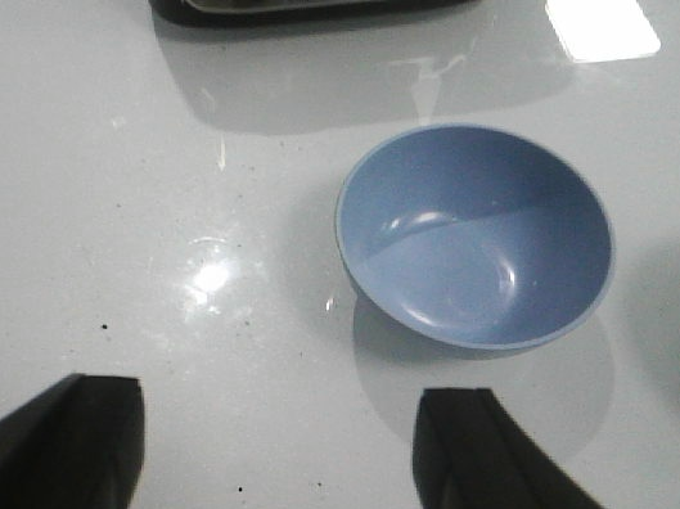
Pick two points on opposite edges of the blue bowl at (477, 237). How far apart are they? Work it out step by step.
True size ≈ 13.1 cm
Edge pixels: (345, 186), (603, 289)
Size in pixels = √((603 − 345)² + (289 − 186)²) = 278 px
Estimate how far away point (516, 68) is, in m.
0.44
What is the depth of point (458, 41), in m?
0.46
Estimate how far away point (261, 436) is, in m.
0.32
